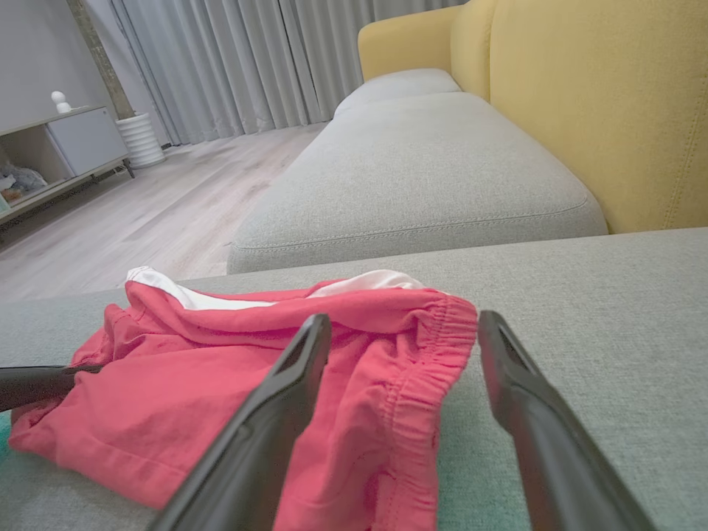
> What is the depth value of the surface at (x=381, y=33), in cm?
253.9
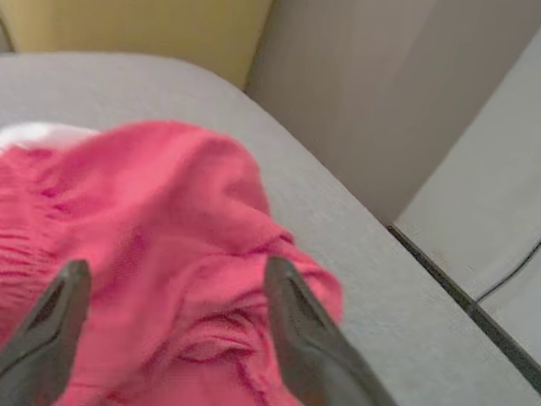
> What is the depth value of the surface at (x=46, y=25), in cm?
44.4
